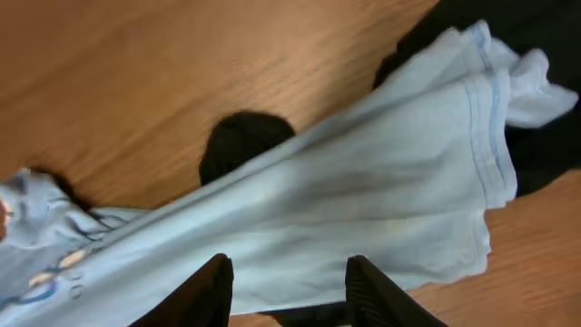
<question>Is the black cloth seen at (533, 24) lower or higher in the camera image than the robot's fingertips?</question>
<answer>Higher</answer>
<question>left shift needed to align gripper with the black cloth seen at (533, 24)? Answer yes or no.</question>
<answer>No</answer>
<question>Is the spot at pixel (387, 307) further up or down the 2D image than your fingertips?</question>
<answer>Down</answer>
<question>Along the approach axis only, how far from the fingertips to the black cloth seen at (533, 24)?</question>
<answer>23.3 cm</answer>
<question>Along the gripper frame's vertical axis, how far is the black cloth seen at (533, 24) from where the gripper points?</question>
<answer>7.5 cm up</answer>
